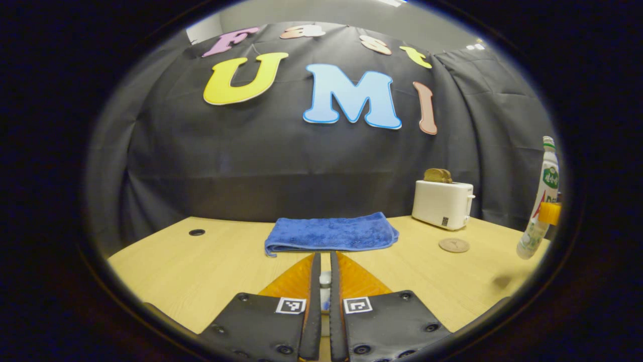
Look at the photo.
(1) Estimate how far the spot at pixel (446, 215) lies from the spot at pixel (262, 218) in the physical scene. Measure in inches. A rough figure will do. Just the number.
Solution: 25
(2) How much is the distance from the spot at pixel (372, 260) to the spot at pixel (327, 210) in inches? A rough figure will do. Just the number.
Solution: 11
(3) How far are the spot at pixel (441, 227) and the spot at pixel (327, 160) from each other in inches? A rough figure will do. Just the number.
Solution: 19
